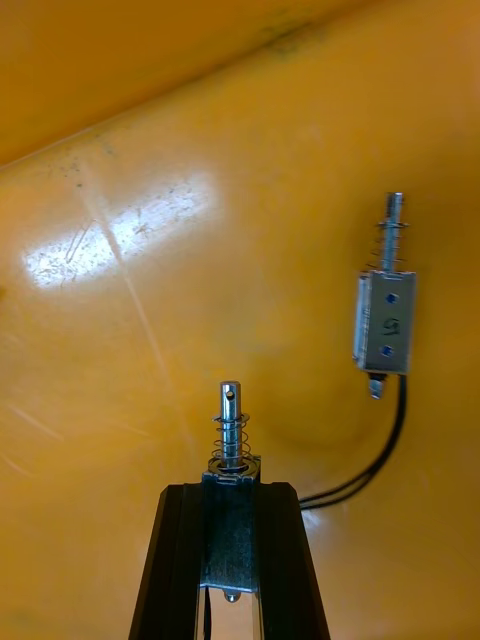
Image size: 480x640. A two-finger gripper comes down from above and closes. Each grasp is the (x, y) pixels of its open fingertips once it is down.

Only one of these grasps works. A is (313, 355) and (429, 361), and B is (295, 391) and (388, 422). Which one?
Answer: A

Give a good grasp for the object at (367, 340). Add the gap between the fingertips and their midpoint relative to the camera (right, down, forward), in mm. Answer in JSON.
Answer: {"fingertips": [[317, 295], [436, 301]], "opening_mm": 37, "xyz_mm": [46, -4, 124]}

